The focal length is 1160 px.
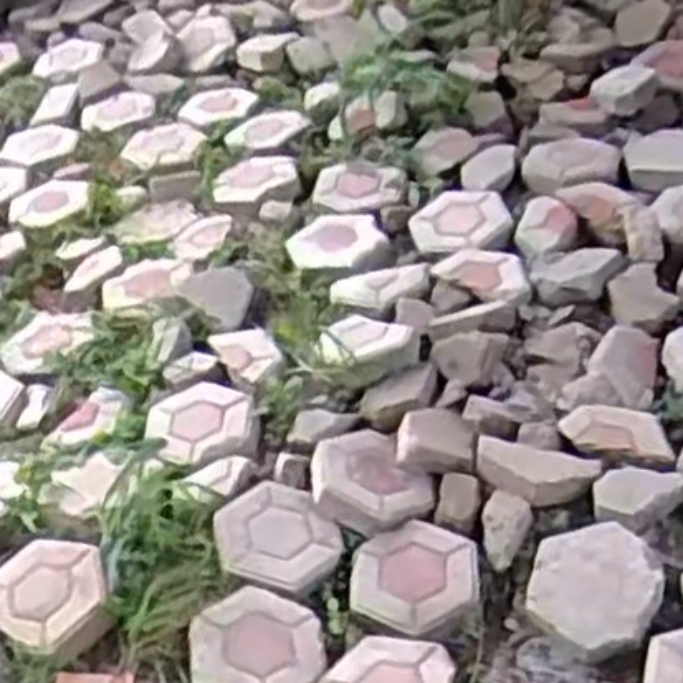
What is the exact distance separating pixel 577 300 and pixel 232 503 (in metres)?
0.85

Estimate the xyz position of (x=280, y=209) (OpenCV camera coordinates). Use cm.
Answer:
(-13.8, -29.6, 264.2)

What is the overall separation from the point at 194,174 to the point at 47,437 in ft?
2.98

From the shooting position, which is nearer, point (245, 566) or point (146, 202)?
point (245, 566)

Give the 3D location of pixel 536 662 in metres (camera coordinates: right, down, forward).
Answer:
(0.296, 0.486, 1.746)

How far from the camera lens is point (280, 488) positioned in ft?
6.38

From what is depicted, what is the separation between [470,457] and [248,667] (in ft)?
1.72

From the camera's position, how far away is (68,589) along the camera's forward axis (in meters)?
1.76

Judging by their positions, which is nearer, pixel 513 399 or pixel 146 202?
pixel 513 399

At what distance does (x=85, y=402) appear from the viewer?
2.18 metres

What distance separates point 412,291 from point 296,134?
66.2 centimetres

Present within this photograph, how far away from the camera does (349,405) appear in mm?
2102

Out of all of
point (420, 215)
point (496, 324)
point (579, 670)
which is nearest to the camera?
point (579, 670)

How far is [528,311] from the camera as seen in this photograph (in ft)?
7.55

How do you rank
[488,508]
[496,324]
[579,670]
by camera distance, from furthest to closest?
1. [496,324]
2. [488,508]
3. [579,670]

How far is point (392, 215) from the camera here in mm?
2575

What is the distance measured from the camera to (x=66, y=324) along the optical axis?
7.710ft

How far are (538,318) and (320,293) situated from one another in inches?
17.47

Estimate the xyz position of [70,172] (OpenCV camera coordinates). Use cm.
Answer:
(-65.8, -40.8, 283.9)

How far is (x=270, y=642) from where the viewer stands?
1728 millimetres

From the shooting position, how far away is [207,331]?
2296mm

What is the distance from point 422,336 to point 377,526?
1.411ft

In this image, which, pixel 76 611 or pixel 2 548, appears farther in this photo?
pixel 2 548
